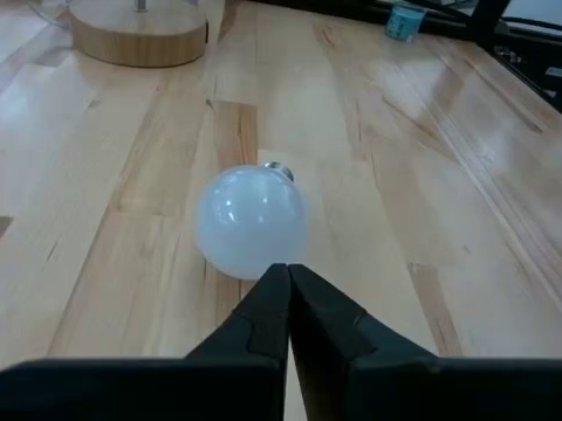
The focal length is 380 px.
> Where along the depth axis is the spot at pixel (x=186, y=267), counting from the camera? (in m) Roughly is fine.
0.20 m
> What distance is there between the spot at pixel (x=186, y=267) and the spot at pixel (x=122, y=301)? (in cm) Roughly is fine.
4 cm
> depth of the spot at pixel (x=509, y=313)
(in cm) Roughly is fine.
23 cm
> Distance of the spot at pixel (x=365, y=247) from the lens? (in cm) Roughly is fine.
24 cm
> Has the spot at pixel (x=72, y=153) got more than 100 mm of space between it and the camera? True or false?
True
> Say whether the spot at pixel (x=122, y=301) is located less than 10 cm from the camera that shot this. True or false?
False
